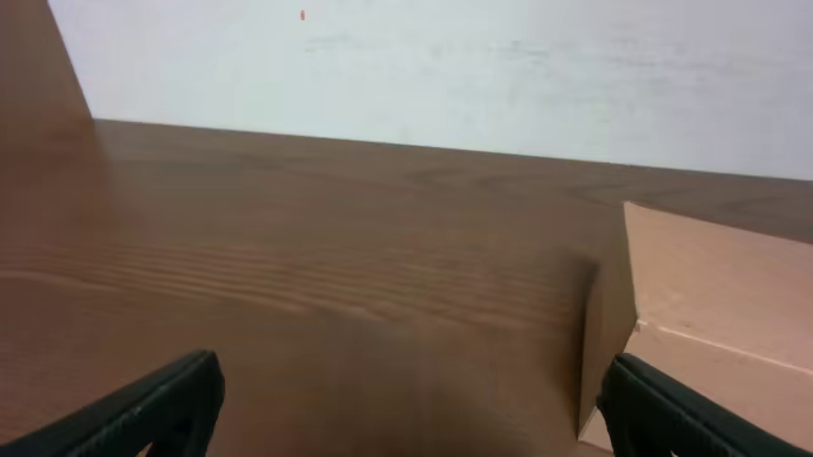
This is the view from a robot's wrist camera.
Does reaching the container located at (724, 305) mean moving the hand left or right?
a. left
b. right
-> b.
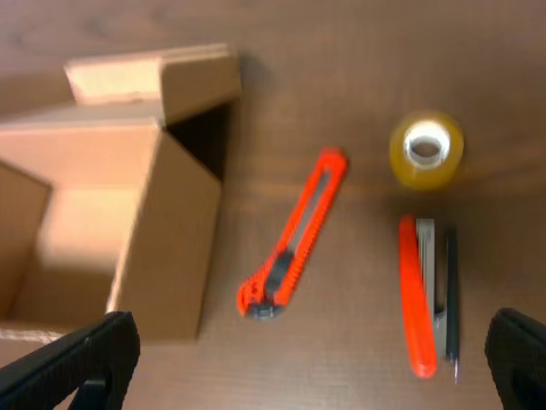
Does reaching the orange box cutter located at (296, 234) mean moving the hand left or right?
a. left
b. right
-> a.
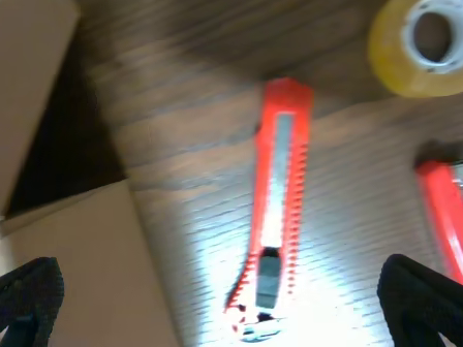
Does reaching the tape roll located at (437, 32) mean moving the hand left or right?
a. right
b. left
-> a.
